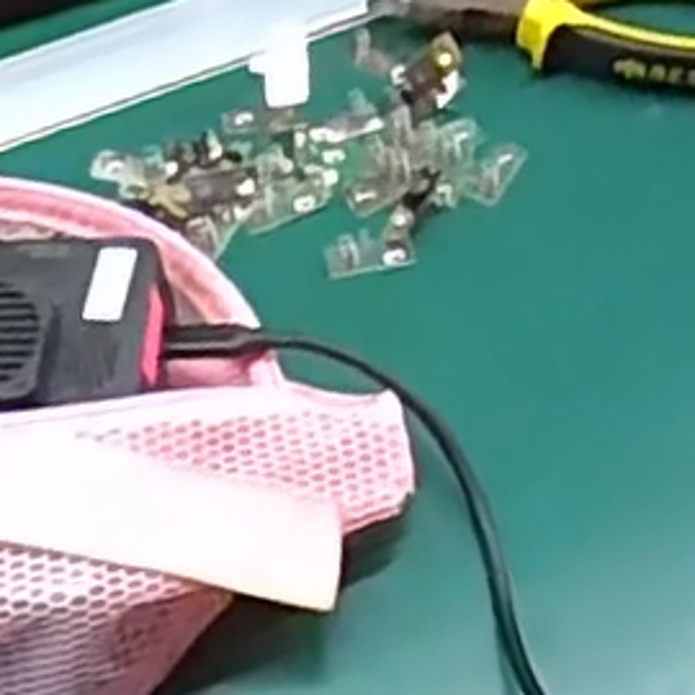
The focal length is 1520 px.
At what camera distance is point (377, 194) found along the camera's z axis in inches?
20.26

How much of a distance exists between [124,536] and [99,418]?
0.034m

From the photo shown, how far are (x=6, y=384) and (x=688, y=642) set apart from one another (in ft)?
0.665

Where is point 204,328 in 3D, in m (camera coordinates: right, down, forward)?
(-0.043, -0.006, 0.454)

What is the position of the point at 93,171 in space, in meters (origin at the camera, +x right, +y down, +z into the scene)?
(-0.087, -0.060, 0.522)

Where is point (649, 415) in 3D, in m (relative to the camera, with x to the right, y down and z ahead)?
(0.095, 0.022, 0.480)

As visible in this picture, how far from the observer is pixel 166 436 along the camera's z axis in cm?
40.0

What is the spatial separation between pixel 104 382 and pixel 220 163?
127 mm

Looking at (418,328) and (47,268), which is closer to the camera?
(47,268)

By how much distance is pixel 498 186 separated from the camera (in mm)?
518

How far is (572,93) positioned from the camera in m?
0.541

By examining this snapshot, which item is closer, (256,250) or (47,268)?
(47,268)

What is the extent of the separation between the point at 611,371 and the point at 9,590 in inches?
8.32

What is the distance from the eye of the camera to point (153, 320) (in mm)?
435

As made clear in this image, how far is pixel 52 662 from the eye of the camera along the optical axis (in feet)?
1.234

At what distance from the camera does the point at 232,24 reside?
1.835 ft

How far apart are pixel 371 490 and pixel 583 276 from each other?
5.08 inches

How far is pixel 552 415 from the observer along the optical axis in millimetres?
480

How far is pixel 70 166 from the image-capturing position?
0.529 metres

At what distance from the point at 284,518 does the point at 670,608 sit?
0.392 ft
